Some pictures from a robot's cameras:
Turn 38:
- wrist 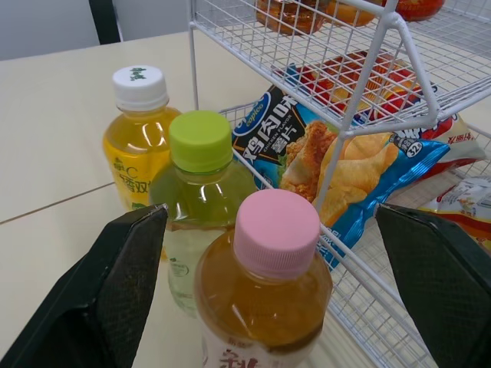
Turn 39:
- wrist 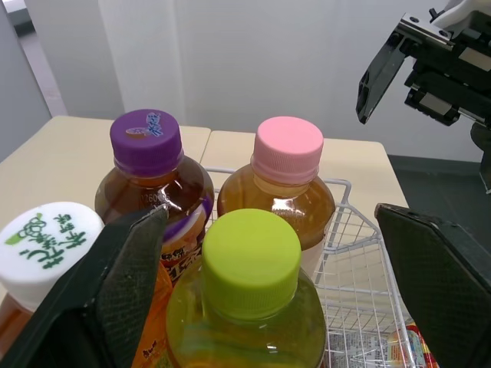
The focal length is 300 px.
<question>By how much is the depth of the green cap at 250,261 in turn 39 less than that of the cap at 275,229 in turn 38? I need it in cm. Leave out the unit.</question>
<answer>2.2</answer>
